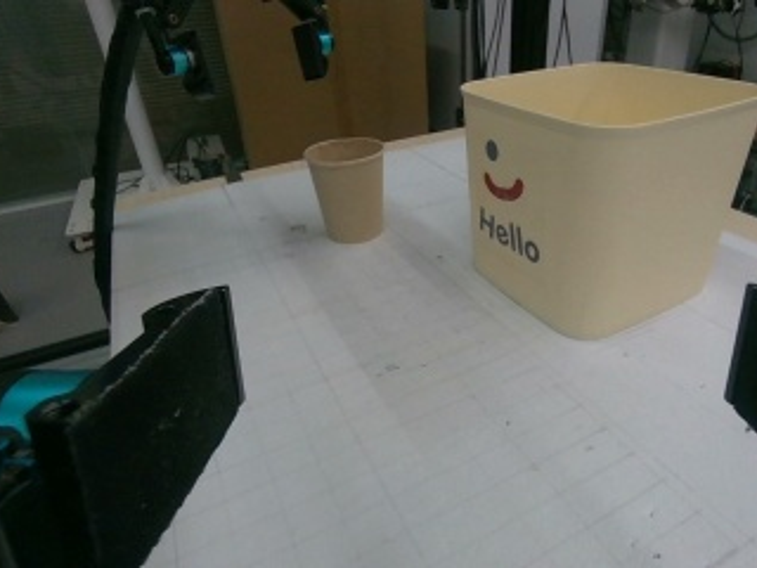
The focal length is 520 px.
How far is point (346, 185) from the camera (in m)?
0.446
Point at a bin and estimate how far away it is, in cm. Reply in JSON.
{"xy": [606, 143], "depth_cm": 26.9}
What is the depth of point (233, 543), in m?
0.229
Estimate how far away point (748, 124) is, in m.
0.310
